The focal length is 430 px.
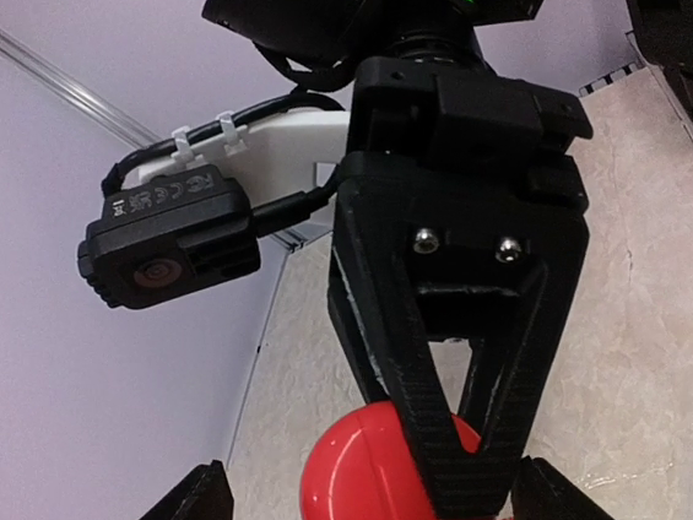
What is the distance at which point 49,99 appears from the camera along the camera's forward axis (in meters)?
0.64

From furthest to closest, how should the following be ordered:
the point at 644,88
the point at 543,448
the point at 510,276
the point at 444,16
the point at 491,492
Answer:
the point at 644,88, the point at 543,448, the point at 444,16, the point at 510,276, the point at 491,492

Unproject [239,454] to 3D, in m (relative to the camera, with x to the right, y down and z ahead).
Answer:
(-0.168, 0.300, 0.615)

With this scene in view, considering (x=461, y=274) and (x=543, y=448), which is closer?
(x=461, y=274)

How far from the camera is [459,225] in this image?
0.10 meters

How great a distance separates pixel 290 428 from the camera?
55.6cm

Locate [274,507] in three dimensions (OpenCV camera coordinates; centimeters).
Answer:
(-9.6, 31.6, 49.1)

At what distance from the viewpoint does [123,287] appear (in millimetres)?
123

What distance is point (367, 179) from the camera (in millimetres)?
103

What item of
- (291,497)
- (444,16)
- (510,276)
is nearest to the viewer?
(510,276)

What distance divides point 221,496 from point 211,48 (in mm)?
651

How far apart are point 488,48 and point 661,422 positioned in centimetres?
48.6

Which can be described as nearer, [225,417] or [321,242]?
[225,417]

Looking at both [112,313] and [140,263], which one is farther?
[112,313]

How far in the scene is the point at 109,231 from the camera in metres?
0.11

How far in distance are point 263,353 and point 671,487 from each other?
637mm

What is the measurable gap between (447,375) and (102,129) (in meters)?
0.73

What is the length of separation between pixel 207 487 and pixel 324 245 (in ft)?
2.25

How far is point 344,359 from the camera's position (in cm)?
54.8

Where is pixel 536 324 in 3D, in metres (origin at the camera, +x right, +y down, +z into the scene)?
(0.044, 0.015, 0.094)

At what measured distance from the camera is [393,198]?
4.01 inches

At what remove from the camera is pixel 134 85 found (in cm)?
66.3

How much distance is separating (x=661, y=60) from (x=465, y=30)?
225mm
